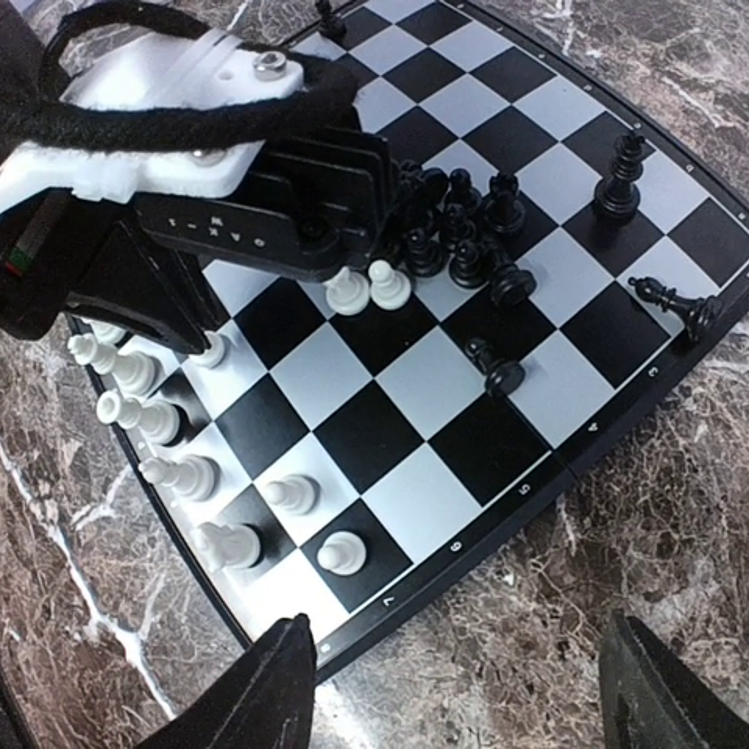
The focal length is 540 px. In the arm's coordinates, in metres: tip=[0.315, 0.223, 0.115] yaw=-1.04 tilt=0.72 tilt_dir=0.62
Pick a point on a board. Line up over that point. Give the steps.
Board: pixel (367, 404)
Spot straight below the gripper: (478, 585)
Gap right in the image ≈ -0.040 m
Gap up in the image ≈ 0.068 m
Image right, in the arm's axes = (cos(yaw), sin(yaw)) = (cos(-1.04), sin(-1.04)) = (0.506, -0.862)
Image up, in the arm's axes = (-sin(yaw), cos(yaw)) = (0.862, 0.506)
Move = gap right × image right + gap up × image up = -0.040 × (0.506, -0.862) + 0.068 × (0.862, 0.506) = (0.038, 0.069) m
New position = tip + move = (0.315, 0.223) + (0.038, 0.069) = (0.353, 0.292) m
Distance to move = √(0.038² + 0.069²) = 0.079 m
Lined up already (within 0.02 m)? 0.079 ≥ 0.02, so no
